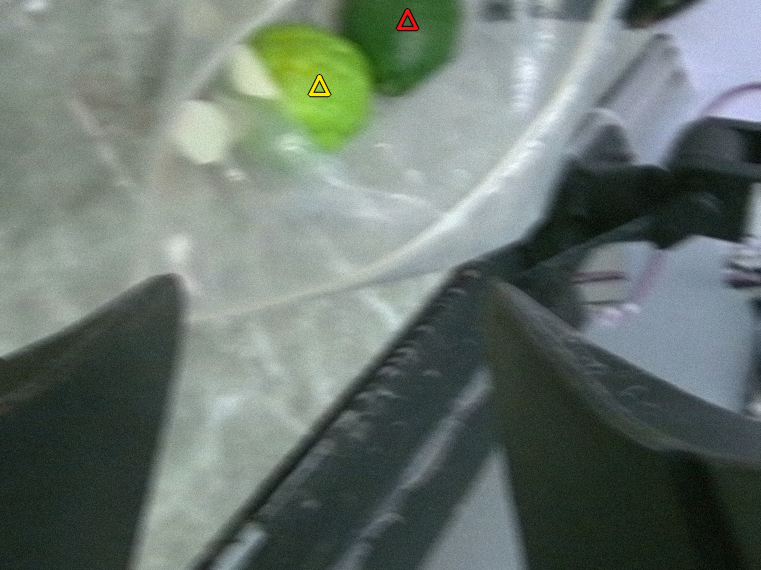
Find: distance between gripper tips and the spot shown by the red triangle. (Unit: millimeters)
~231 mm
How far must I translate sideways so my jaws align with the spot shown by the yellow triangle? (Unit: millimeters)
left: 15 mm
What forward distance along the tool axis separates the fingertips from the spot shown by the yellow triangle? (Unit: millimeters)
~160 mm
